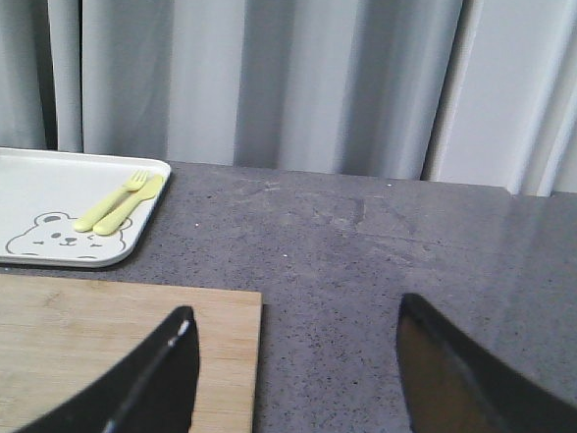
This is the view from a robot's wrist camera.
camera distance difference the spot at x=557, y=382 vs the spot at x=128, y=405 (cm) = 32.7
estimated depth of the spot at x=503, y=416 (cm) = 6.6
the spot at x=359, y=354 z distance from camera (cm) = 40.7
distance from camera to the spot at x=198, y=274 (cm) = 48.7
the spot at x=305, y=356 range from camera (cm) = 39.9
camera range to the spot at x=141, y=135 (cm) = 76.1
true distance the spot at x=198, y=274 to the spot at x=359, y=354 (cm) = 17.9
